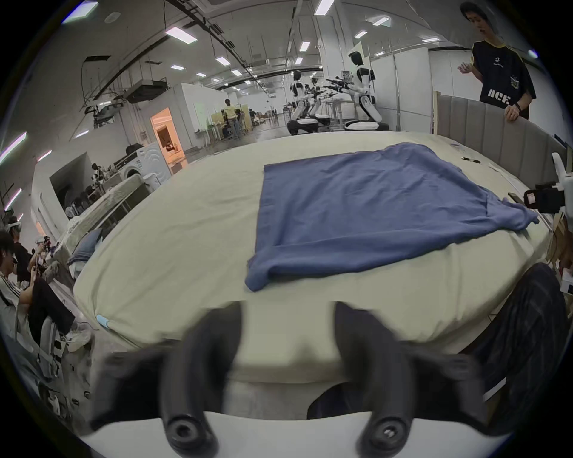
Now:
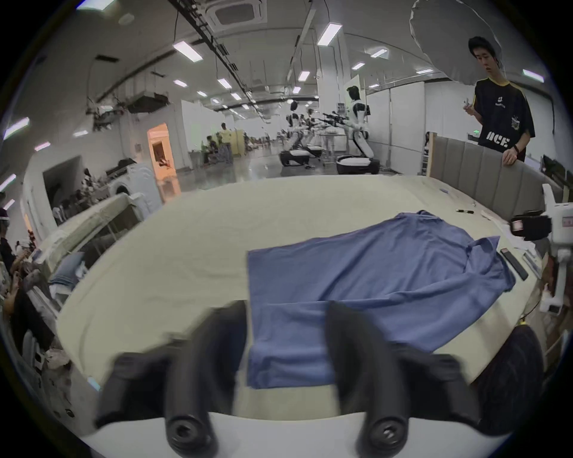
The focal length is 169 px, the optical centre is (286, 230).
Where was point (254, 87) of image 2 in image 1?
[254, 62]
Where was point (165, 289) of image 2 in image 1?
[179, 219]
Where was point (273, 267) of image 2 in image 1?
[282, 185]
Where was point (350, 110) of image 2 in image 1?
[354, 75]
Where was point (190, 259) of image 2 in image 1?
[204, 194]
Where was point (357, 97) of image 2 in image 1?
[360, 63]
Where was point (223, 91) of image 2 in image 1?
[223, 69]
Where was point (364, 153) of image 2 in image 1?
[372, 117]
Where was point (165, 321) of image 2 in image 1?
[177, 239]
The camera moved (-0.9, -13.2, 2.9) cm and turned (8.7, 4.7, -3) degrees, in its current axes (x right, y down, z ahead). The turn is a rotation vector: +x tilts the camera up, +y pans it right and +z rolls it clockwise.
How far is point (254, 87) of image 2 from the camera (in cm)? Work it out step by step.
In image 1: (254, 62)
Lens distortion: too large to triangulate
Depth by eye ≈ 590.8 cm
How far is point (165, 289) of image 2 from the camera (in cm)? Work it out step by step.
In image 1: (179, 219)
Lens distortion: too large to triangulate
Depth by eye ≈ 32.4 cm
